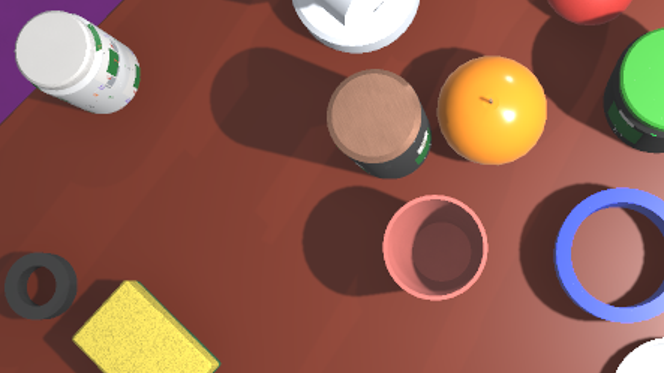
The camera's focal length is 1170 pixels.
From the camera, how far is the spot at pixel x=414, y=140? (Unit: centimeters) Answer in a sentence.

I'd say 79.9 centimetres.

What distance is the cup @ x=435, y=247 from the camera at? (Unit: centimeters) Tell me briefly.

Somewhere near 90.3 centimetres.

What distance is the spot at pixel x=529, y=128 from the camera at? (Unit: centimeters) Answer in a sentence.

Its depth is about 84.3 centimetres.

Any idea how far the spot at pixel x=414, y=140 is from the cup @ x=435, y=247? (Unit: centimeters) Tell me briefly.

Roughly 13.3 centimetres in a straight line.

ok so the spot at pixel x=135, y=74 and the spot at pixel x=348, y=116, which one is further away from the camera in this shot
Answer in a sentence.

The spot at pixel x=135, y=74 sits farther back.

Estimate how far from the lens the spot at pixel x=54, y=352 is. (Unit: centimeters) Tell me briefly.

Close to 94.5 centimetres.

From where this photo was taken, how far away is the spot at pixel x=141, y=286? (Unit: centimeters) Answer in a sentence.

The spot at pixel x=141, y=286 sits about 92.9 centimetres away.

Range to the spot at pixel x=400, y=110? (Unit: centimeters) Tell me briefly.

About 79.8 centimetres.

